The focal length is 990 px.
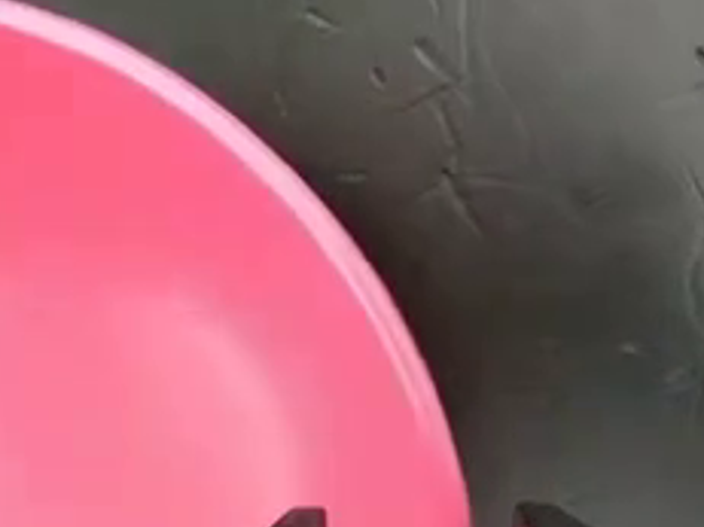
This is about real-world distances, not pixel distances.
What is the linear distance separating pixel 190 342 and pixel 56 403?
1.28 inches

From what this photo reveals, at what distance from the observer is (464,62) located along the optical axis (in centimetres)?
18.5

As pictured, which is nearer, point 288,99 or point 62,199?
point 62,199

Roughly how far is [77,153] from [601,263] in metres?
0.094

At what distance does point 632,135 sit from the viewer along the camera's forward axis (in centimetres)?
18.0

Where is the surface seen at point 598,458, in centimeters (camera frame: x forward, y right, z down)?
(18.4, 4.6, 3.7)

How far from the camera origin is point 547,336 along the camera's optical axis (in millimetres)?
185

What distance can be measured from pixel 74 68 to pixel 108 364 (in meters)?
0.076

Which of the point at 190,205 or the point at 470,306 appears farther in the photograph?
the point at 470,306

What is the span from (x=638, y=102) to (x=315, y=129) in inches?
2.32

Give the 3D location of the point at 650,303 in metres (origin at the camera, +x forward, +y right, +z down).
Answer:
(0.181, 0.054, 0.008)

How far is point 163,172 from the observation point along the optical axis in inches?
6.18

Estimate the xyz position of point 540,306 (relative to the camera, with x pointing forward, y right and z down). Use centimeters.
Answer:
(18.5, 3.5, 0.8)

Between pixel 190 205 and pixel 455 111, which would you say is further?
pixel 455 111

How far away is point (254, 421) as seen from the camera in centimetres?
18.2

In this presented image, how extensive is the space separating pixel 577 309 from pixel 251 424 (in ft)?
0.211

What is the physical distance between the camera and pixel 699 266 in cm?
17.9

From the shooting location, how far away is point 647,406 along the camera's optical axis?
0.596 feet

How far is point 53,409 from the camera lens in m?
0.193

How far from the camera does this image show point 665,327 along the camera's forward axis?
0.180 m
